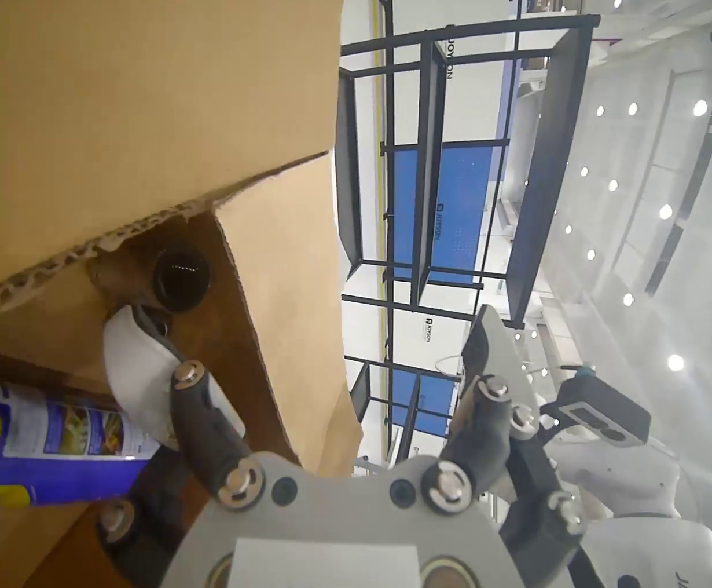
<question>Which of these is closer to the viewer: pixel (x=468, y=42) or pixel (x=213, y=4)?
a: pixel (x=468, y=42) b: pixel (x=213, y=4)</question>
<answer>b</answer>
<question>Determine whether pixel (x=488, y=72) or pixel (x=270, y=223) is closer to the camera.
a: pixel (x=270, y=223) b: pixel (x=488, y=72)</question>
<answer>a</answer>
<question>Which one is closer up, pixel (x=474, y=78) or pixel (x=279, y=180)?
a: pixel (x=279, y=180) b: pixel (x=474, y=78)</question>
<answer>a</answer>
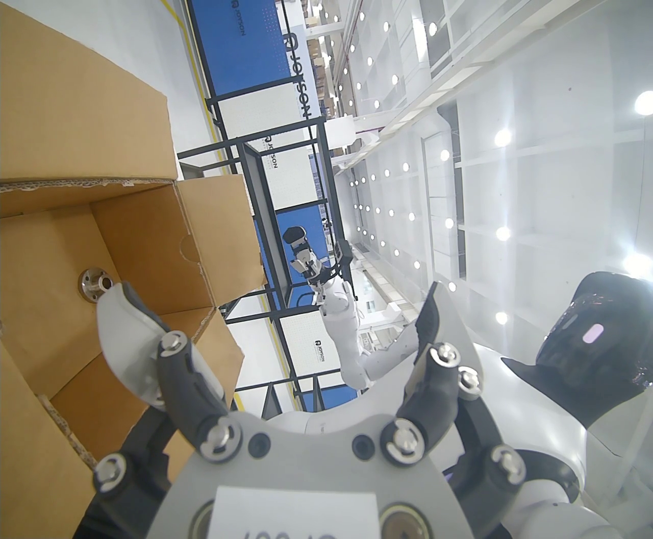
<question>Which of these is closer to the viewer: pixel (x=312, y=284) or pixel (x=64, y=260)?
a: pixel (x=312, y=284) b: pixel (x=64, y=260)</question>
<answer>b</answer>
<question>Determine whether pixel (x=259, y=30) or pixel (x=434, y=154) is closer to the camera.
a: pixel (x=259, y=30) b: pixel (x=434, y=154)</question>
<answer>a</answer>
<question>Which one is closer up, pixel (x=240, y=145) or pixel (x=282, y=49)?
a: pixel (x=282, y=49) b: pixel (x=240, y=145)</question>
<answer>b</answer>
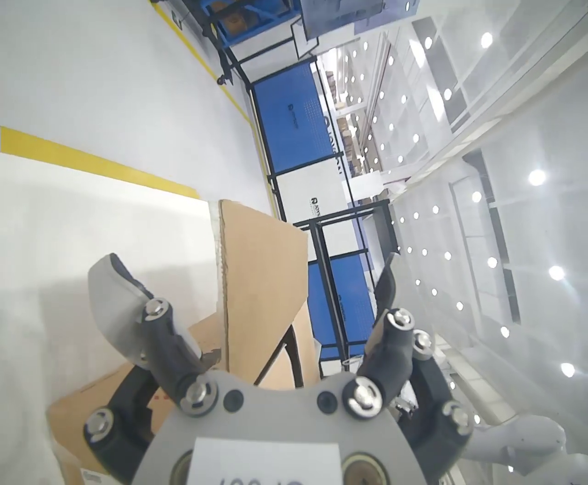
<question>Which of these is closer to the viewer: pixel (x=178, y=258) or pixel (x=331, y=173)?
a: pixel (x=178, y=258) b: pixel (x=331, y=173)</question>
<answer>a</answer>
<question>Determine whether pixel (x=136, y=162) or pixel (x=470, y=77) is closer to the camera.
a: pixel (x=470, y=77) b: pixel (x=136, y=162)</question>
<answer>b</answer>
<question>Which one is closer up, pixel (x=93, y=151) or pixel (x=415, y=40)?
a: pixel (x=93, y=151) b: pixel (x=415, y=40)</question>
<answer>a</answer>
